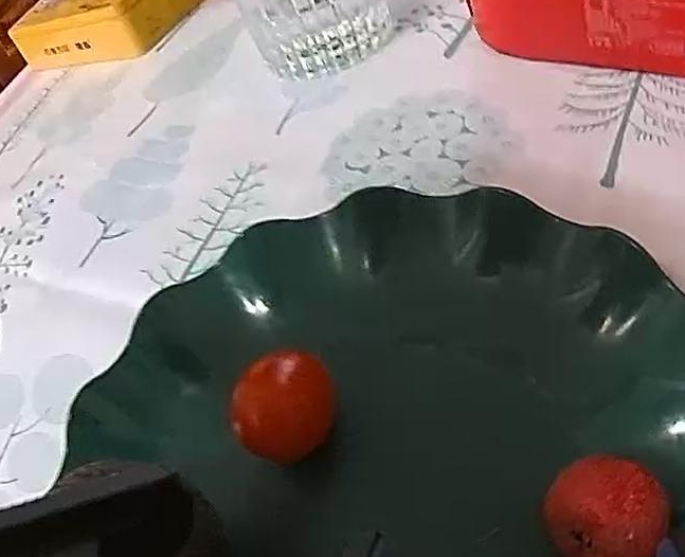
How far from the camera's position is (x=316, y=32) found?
1.092 ft

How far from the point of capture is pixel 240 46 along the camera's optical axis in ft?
1.32

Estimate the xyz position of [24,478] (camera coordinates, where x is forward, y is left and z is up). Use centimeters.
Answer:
(25.4, 14.6, -7.9)

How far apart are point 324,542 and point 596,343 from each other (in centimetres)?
10.4

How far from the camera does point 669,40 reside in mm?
248

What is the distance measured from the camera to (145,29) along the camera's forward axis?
44.2 cm

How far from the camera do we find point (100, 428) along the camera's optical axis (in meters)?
0.22

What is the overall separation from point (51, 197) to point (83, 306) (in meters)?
0.11

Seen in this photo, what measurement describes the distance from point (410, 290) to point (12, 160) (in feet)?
1.19

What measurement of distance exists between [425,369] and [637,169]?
0.12 metres

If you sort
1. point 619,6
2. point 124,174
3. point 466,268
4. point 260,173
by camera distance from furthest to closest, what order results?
1. point 124,174
2. point 260,173
3. point 619,6
4. point 466,268

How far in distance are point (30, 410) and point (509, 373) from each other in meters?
0.22

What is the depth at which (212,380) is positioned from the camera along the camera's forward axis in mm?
231

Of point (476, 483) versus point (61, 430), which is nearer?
point (476, 483)

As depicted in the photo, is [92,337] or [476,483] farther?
[92,337]

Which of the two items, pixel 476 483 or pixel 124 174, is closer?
pixel 476 483

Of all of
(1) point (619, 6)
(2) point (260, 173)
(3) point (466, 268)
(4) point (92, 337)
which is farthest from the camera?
(2) point (260, 173)

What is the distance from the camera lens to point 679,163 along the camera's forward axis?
0.768ft

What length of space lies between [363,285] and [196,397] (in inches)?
2.87

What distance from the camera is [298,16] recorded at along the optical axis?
32.7 centimetres

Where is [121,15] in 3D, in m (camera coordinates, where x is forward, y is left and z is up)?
(0.423, 0.168, 0.189)

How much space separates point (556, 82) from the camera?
28.6 centimetres

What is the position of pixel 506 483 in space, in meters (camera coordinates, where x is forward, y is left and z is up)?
(0.176, -0.046, -0.059)
